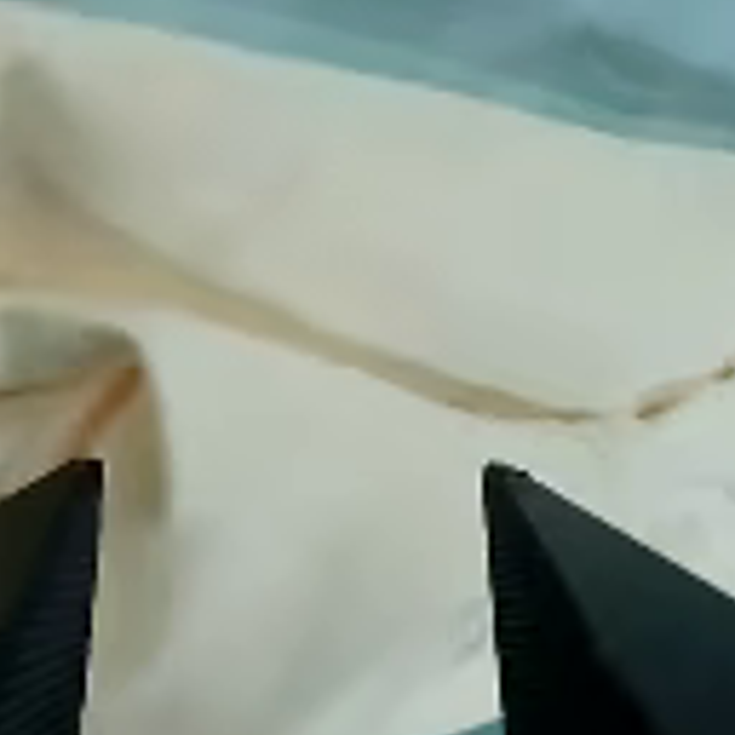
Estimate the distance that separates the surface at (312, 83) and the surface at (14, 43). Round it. 6 cm
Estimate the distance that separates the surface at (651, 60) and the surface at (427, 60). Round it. 7 cm
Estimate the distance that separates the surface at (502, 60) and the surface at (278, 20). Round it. 6 cm
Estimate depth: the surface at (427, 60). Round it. 25 cm
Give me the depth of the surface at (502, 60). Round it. 26 cm
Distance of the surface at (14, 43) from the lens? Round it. 19 cm
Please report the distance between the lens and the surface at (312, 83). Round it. 24 cm
